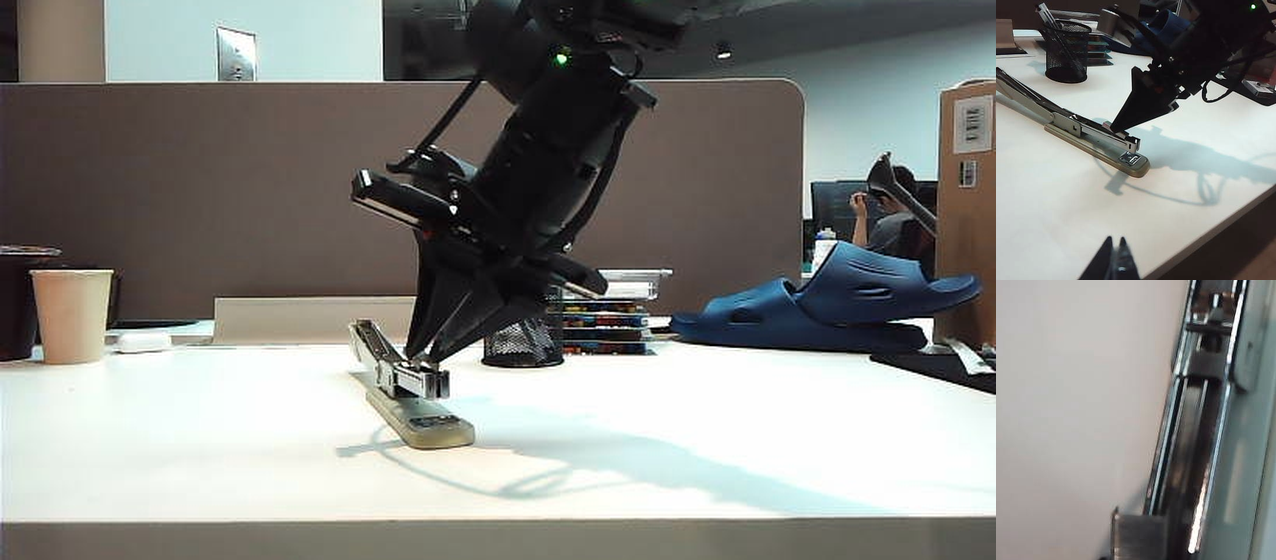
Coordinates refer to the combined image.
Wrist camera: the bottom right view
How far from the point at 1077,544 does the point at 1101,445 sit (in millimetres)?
36

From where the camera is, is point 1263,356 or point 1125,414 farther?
point 1125,414

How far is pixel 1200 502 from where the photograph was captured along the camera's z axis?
0.122 metres

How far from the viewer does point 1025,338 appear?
0.177 metres

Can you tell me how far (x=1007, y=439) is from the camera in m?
0.177

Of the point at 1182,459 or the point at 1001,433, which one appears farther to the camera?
the point at 1001,433

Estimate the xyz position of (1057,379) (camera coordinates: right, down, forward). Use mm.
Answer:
(-30, -16, 169)

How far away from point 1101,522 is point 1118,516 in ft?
0.181

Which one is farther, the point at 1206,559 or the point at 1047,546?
the point at 1047,546

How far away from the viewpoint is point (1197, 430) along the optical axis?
12.6 cm

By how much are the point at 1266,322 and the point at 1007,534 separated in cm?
12.4

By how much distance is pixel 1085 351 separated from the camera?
164mm

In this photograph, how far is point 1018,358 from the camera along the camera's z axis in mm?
178

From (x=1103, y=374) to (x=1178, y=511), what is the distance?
61 millimetres

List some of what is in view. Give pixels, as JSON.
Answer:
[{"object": "stapler", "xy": [1223, 421]}]

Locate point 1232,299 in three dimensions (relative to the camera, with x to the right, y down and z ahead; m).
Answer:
(0.026, -0.032, 0.113)

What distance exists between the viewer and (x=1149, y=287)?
154 millimetres

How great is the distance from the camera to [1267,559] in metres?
0.131
